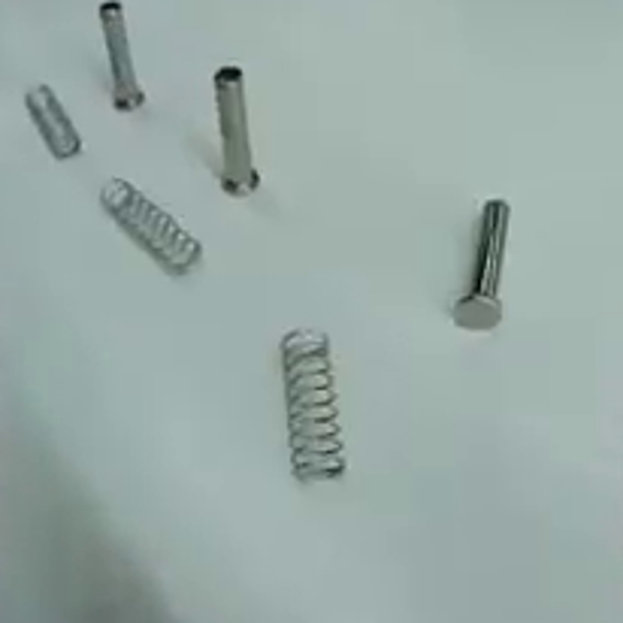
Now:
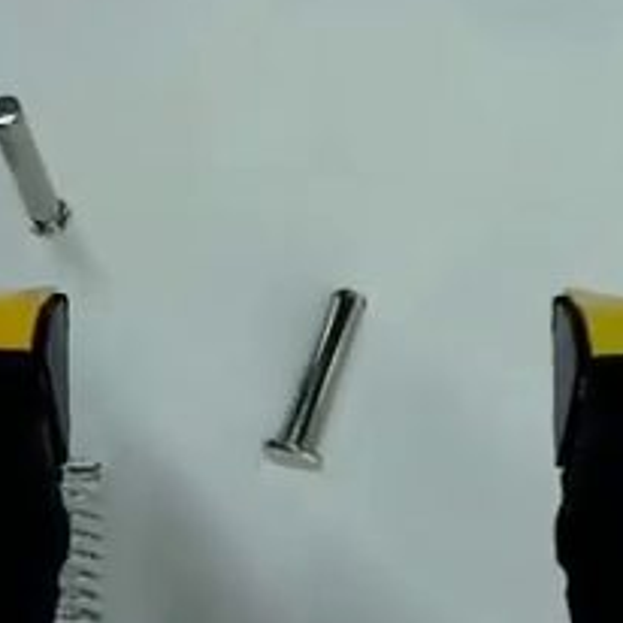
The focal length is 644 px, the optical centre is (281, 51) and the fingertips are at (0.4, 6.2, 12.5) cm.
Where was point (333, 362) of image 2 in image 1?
[494, 247]
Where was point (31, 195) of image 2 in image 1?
[236, 157]
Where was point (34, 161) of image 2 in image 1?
[242, 127]
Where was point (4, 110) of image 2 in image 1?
[229, 76]
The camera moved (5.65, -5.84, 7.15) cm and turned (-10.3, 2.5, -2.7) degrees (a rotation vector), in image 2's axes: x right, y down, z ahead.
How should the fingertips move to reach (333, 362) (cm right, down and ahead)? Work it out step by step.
Same point in image 1: (494, 247)
Lens distortion: noticeable, but triangulation still works here
Without the rotation = (494, 247) rotated by (10.3, -2.5, 2.7) degrees = (450, 133)
Disparity in y = 133 − 362 = -229 px
Pixels from centre = 133 − 51 = 82 px
Depth = (focal length × move down − pixels from centre × move ahead) / disparity = (644 × (-5.84) − 82 × 7.15) / (-229) = (-3760.96 − 586.3) / (-229) = -4347.26 / (-229) = 19.0 cm
Right of the camera ≈ 1.7 cm
Down from the camera ≈ 10.1 cm
Offset = (right, down, depth) − fingertips = (1.7, 10.1, 19.0) − (0.4, 6.2, 12.5) = (1.3, 3.9, 6.5) cm
Between the fingers? no
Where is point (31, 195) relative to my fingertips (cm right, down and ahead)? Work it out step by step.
Same point in image 1: (236, 157)
Lens distortion: too large to triangulate
Estimated depth ≈ 21.1 cm
Right of the camera ≈ -8.8 cm
Down from the camera ≈ 5.1 cm
Offset = (right, down, depth) − fingertips = (-8.8, 5.1, 21.1) − (0.4, 6.2, 12.5) = (-9.2, -1.1, 8.6) cm
Between the fingers? no
